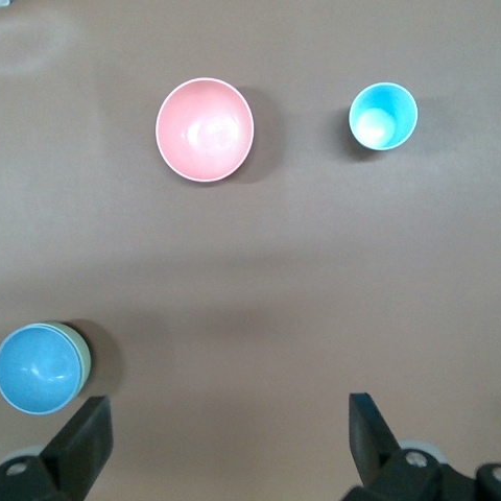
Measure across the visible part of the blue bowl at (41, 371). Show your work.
Physical size ≈ 13.8 cm
Opposite edges: (40, 324), (40, 413)
Size in pixels = 413 − 324 = 89 px
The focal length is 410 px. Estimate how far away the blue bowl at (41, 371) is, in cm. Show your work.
Depth = focal length × physical size / size in pixels = 410 × 13.8 / 89 = 63.6 cm
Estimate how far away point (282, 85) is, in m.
0.560
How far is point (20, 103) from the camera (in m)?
0.632
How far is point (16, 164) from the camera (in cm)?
64.6
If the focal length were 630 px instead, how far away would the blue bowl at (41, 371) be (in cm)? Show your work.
Depth = focal length × physical size / size in pixels = 630 × 13.8 / 89 = 97.7 cm
